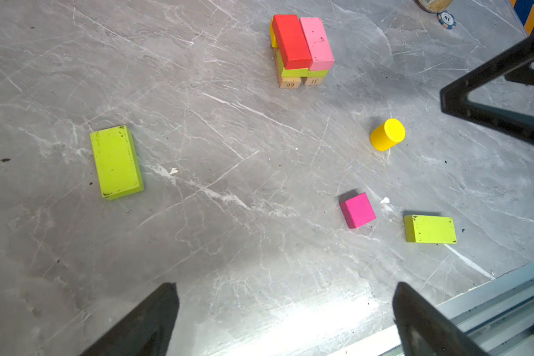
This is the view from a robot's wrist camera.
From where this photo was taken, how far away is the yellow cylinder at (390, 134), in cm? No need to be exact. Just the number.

27

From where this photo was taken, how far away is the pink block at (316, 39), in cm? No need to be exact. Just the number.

27

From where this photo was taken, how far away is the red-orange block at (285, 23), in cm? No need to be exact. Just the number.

26

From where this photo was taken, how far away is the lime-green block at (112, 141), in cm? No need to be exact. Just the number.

21

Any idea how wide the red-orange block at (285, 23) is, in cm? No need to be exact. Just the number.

3

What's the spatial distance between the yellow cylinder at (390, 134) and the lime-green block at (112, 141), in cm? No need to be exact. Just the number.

30

